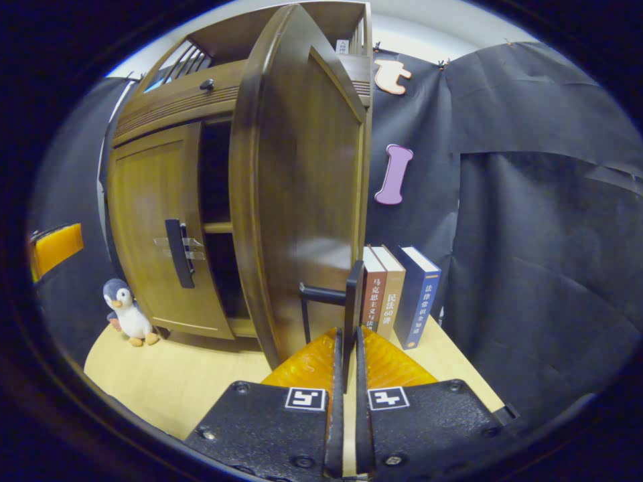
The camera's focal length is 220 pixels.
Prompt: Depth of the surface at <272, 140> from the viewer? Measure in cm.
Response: 10.3 cm

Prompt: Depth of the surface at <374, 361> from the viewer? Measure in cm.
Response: 8.9 cm

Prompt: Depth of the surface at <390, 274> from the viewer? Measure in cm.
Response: 42.4 cm

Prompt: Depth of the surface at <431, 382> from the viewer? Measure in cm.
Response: 6.2 cm

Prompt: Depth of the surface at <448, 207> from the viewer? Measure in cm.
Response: 99.5 cm

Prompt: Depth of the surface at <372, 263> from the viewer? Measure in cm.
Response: 47.5 cm

